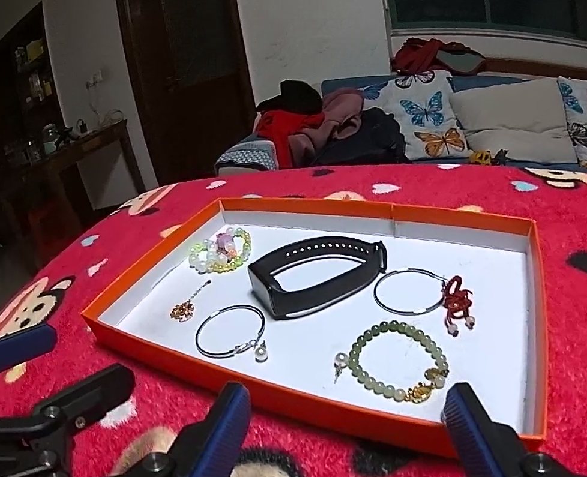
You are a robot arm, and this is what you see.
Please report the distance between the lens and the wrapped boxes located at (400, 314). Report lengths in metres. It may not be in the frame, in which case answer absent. absent
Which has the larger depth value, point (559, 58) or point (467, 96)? Point (559, 58)
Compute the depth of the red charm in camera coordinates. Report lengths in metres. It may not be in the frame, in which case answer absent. 0.21 m
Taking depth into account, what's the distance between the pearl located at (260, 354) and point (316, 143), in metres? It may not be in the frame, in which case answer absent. 1.36 m
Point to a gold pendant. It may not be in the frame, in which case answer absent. (183, 311)
